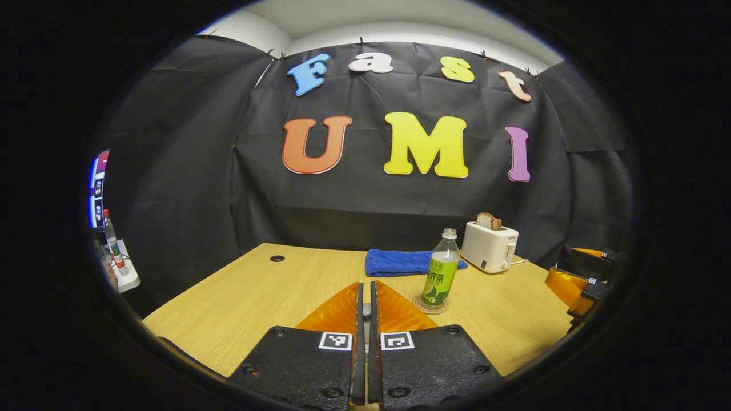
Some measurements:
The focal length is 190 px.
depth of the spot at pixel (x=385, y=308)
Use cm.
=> 10 cm
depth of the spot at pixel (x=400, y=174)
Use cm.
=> 65 cm
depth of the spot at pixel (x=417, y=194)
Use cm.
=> 64 cm
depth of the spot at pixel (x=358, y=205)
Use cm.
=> 66 cm
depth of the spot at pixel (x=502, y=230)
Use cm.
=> 44 cm
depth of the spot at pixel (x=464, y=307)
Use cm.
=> 31 cm
